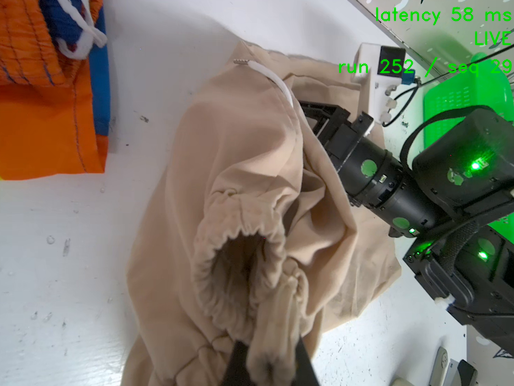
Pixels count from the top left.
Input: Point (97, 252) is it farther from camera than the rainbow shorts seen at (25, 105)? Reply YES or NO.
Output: YES
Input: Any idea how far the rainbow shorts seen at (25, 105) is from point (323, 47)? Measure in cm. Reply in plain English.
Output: Straight-line distance, the rainbow shorts seen at (25, 105) to point (323, 47): 33.3 cm.
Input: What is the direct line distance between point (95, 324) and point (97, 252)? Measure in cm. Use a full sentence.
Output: The vector from point (95, 324) to point (97, 252) has a length of 5.1 cm.
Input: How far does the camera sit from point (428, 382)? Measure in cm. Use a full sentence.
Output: Seen from the camera, point (428, 382) lies at a depth of 47.8 cm.
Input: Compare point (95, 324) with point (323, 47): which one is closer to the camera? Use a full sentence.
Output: For point (95, 324) versus point (323, 47), closer to the camera is point (95, 324).
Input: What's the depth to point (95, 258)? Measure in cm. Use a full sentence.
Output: The camera sees point (95, 258) at a depth of 19.1 cm.
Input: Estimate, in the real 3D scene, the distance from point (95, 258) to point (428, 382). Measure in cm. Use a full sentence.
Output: A straight line from point (95, 258) to point (428, 382) would be 63.8 cm long.
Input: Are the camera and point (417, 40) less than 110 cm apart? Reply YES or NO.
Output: YES
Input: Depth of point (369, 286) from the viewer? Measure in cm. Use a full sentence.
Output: In camera coordinates, point (369, 286) has a depth of 36.0 cm.
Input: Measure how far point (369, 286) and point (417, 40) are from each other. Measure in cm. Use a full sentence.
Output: Going straight from point (369, 286) to point (417, 40) covers 49.1 cm.
